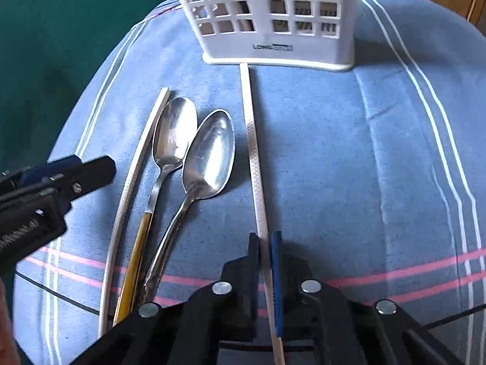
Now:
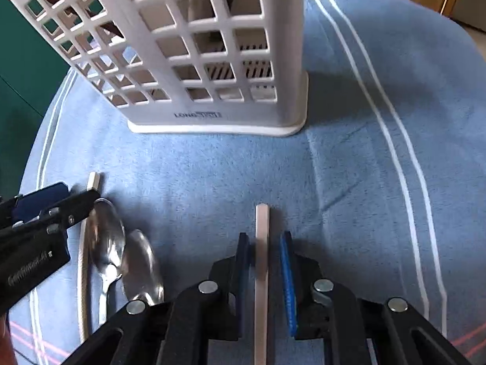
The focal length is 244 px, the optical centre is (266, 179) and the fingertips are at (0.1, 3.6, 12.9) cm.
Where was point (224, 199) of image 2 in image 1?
[291, 106]
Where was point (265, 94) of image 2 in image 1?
[329, 32]
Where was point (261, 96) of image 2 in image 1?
[327, 33]
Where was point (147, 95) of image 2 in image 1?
[236, 25]
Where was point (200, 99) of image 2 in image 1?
[279, 32]
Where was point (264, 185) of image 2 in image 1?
[323, 99]
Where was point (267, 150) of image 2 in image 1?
[325, 78]
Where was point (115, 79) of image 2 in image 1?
[213, 7]
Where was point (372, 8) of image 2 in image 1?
[402, 2]
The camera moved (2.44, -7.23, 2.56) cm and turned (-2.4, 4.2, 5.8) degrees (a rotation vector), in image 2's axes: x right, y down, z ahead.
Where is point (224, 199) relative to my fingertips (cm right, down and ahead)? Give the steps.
Same point in image 1: (291, 106)
Lens distortion: small
With the camera's turn undone = (291, 106) rotated by (2.4, -4.2, -5.8) degrees = (265, 94)
Shift in y = 94 − 199 = -105 px
Pixels from centre = 94 − 179 = -85 px
Depth = (focal length × move down − pixels from centre × move ahead) ÷ shift = (244 × (-7.23) − (-85) × 2.56) ÷ (-105) = (-1764.12 − (-217.6)) ÷ (-105) = -1546.52 ÷ (-105) = 14.7 cm
Right of the camera = (x − centre x) × depth ÷ focal length = (224 − 266) × 14.7 ÷ 244 = -2.5 cm
Down from the camera = (y − centre y) × depth ÷ focal length = (199 − 179) × 14.7 ÷ 244 = 1.2 cm
Offset = (right, down, depth) − fingertips = (-2.5, 1.2, 14.7) − (0.1, 3.6, 12.9) = (-2.6, -2.4, 1.8) cm
Would closing now pinch that exact spot? no
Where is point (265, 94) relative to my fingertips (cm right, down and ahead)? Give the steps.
Same point in image 1: (329, 32)
Lens distortion: too large to triangulate
Depth ≈ 11.8 cm
Right of the camera ≈ -0.1 cm
Down from the camera ≈ -4.3 cm
Offset = (right, down, depth) − fingertips = (-0.1, -4.3, 11.8) − (0.1, 3.6, 12.9) = (-0.2, -7.9, -1.1) cm
Would closing now pinch that exact spot? no
